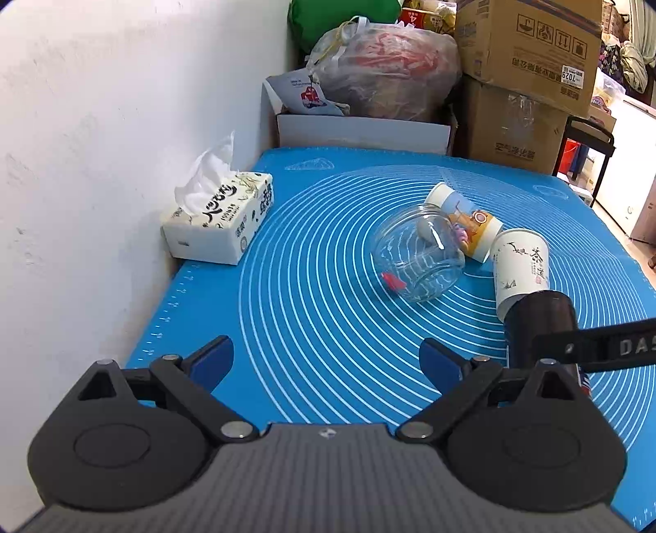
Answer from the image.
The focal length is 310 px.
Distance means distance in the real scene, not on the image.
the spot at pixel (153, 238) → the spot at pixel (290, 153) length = 36.4 centimetres
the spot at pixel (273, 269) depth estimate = 31.4 centimetres
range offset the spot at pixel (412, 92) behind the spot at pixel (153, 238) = 25.8 centimetres
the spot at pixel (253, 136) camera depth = 53.4 centimetres
